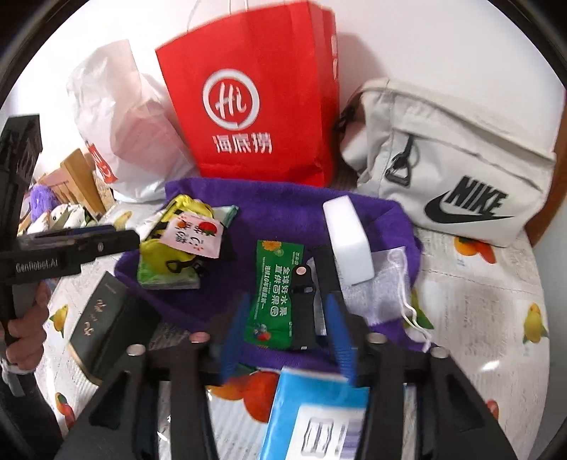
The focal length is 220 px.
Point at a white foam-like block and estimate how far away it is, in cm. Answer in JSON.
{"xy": [349, 241], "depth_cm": 17.6}
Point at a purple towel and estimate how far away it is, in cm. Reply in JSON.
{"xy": [278, 211], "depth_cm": 30.1}
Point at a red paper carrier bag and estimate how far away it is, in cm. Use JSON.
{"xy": [252, 79], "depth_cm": 19.8}
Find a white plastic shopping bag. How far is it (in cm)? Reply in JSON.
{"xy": [138, 152], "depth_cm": 27.6}
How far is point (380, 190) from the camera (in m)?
0.253
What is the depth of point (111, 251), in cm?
12.4
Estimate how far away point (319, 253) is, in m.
0.242
